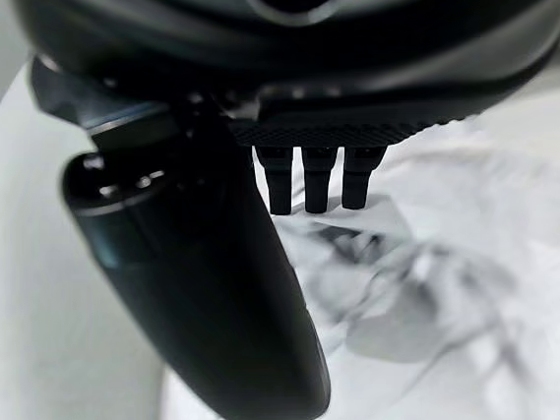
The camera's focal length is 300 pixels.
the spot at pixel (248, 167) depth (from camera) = 7 cm
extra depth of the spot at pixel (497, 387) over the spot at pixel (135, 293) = 14 cm
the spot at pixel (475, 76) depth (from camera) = 6 cm
